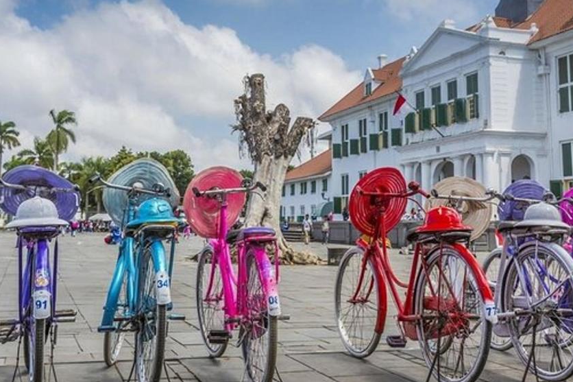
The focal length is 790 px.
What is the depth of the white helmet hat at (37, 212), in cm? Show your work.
Edge pixels: (7, 226), (67, 221)
Physical span ~ 38.2 cm
Apparent span = sqrt((67 - 7)**2 + (226 - 221)**2) = 60 px
Depth = focal length * physical span / apparent span = 790 * 38.2 / 60 = 503.0 cm
